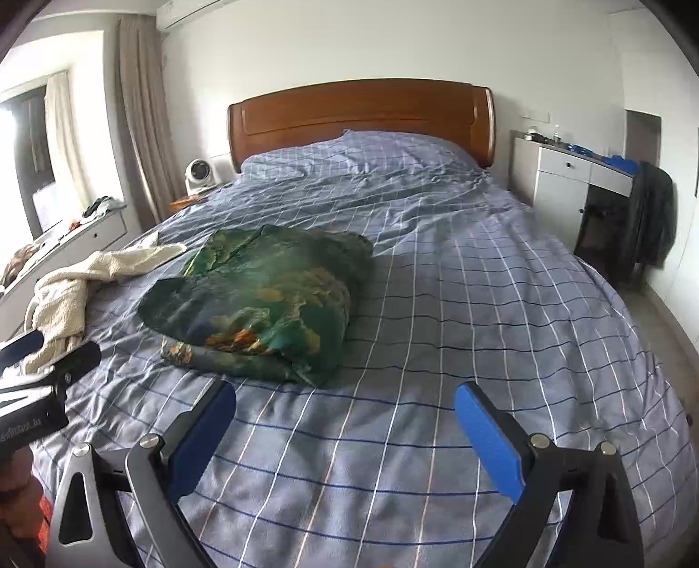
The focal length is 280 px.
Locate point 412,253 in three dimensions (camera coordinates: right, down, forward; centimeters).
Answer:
(13.0, -6.4, 56.6)

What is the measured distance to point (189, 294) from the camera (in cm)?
29.3

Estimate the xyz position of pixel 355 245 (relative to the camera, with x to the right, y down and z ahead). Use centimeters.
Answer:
(1.0, -6.9, 49.8)

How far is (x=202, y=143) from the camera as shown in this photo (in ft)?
5.809

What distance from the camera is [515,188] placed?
152.4 centimetres

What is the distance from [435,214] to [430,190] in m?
0.282

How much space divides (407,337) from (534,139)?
182.4 centimetres

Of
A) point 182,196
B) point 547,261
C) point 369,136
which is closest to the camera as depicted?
point 547,261

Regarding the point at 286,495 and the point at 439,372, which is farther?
the point at 439,372

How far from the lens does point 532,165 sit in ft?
4.113

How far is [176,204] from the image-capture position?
5.499ft

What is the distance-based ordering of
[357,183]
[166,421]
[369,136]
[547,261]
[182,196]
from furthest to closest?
[182,196] → [369,136] → [357,183] → [547,261] → [166,421]

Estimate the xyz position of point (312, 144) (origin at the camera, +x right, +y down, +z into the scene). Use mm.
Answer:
(-207, -801, 1444)

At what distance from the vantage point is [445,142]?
1337mm

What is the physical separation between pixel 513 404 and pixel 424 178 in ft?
3.563

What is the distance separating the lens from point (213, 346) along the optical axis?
0.279m

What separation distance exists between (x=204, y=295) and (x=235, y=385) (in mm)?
118

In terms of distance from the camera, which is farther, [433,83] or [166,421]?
[433,83]

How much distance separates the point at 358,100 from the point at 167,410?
1.742 meters

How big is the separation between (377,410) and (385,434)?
0.031 meters

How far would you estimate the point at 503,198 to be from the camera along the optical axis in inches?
36.49

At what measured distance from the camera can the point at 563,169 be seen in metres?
1.143

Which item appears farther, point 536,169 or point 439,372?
point 536,169
